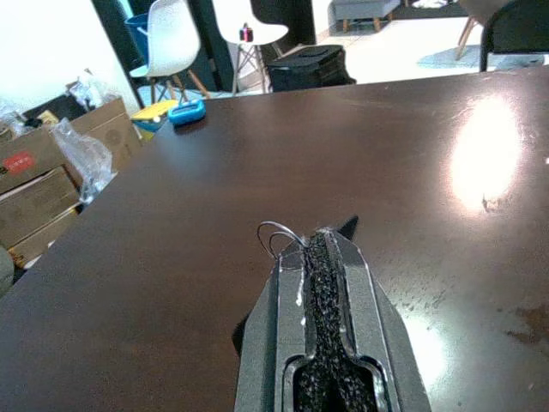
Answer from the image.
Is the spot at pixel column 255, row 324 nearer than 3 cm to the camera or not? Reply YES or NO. NO
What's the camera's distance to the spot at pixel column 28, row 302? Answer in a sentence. The camera is separated from the spot at pixel column 28, row 302 by 36.2 cm.
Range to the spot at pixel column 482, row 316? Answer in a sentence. The camera is separated from the spot at pixel column 482, row 316 by 25.4 cm.
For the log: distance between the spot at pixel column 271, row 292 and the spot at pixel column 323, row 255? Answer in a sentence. The spot at pixel column 323, row 255 lies at a distance from the spot at pixel column 271, row 292 of about 1.8 cm.
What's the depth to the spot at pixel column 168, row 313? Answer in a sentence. Seen from the camera, the spot at pixel column 168, row 313 lies at a depth of 31.3 cm.
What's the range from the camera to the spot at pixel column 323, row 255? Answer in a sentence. The spot at pixel column 323, row 255 lies at roughly 9.3 cm from the camera.
